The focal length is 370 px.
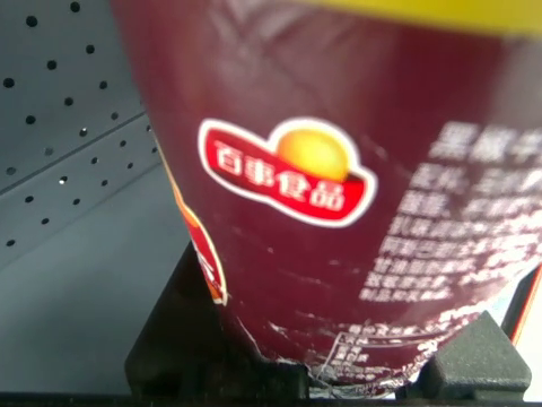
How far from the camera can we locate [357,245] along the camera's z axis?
43 millimetres

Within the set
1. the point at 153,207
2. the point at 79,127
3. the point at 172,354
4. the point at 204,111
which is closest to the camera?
the point at 204,111

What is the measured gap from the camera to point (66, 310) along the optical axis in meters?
0.241

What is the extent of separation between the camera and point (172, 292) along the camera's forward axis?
0.081 metres

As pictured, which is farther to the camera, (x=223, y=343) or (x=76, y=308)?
(x=76, y=308)

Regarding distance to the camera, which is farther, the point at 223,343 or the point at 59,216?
the point at 59,216

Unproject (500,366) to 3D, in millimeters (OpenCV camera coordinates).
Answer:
(43, 31, 67)

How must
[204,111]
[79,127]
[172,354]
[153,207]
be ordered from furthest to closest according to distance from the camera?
[153,207]
[79,127]
[172,354]
[204,111]

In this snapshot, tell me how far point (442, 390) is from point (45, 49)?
9.09 inches

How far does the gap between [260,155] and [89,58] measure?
22.1 centimetres

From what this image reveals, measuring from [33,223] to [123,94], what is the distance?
104mm

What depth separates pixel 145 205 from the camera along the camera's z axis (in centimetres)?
29.1

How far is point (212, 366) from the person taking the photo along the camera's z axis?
0.069 meters

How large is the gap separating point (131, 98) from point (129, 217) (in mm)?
89

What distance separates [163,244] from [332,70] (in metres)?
0.268

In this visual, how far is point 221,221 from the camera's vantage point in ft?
0.162

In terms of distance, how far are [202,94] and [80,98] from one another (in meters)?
0.223

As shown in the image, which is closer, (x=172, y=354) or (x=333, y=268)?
(x=333, y=268)

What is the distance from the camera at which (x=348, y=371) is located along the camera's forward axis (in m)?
0.066

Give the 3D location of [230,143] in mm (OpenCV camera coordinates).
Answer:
(-4, -7, 40)

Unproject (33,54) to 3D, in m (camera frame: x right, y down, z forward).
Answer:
(-0.124, -0.078, 0.193)

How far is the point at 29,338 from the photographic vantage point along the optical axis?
0.748 feet

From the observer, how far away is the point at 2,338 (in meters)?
0.225
